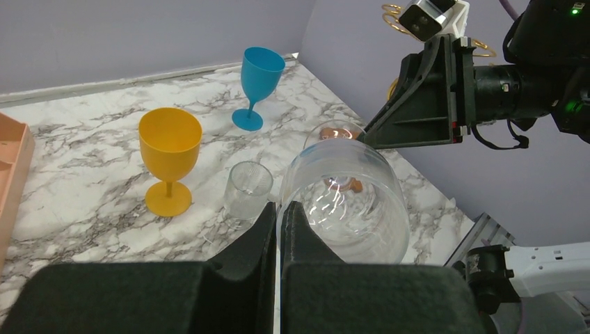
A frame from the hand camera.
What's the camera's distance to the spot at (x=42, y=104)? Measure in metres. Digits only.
0.556
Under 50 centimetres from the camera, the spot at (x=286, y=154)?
No.
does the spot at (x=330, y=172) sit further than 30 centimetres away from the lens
No.
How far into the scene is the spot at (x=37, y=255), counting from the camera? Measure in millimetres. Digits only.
401
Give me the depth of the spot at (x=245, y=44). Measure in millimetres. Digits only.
849
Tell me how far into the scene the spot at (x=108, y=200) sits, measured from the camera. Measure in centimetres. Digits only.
48.1
